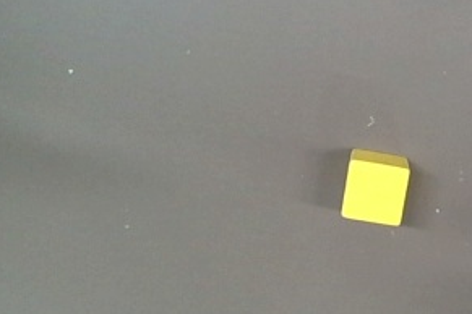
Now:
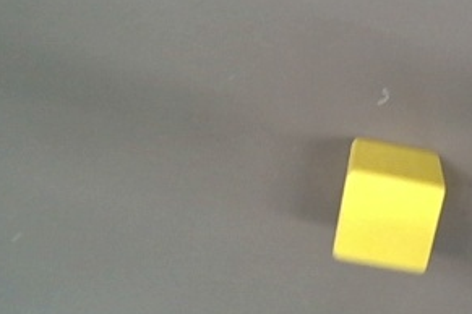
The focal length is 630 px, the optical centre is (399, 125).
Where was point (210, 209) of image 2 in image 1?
[258, 202]
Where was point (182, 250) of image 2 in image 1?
[238, 232]
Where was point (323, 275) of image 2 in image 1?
[334, 247]
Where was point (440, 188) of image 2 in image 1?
[408, 173]
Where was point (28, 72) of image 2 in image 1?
[145, 113]
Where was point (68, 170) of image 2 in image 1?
[165, 179]
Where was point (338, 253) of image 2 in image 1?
[344, 214]
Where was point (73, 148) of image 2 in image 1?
[170, 163]
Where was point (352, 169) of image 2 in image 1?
[352, 159]
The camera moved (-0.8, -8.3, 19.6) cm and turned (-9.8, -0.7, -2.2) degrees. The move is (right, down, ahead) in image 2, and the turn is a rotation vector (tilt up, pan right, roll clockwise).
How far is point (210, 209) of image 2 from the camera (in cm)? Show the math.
In image 1: (258, 202)
Lens distortion: small
Without the rotation = (258, 202) rotated by (9.8, 0.7, 2.2) degrees = (266, 89)
Disparity in y = 89 − 209 = -120 px
Pixels from centre = 89 − 125 = -36 px
Depth = (focal length × move down − pixels from centre × move ahead) / disparity = (630 × (-8.3) − (-36) × 19.6) / (-120) = (-5229 − (-705.6)) / (-120) = -4523.4 / (-120) = 37.7 cm
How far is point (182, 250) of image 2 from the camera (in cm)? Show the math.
In image 1: (238, 232)
Lens distortion: small
Without the rotation = (238, 232) rotated by (9.8, 0.7, 2.2) degrees = (246, 117)
Disparity in y = 117 − 250 = -133 px
Pixels from centre = 117 − 125 = -8 px
Depth = (focal length × move down − pixels from centre × move ahead) / disparity = (630 × (-8.3) − (-8) × 19.6) / (-133) = (-5229 − (-156.8)) / (-133) = -5072.2 / (-133) = 38.1 cm
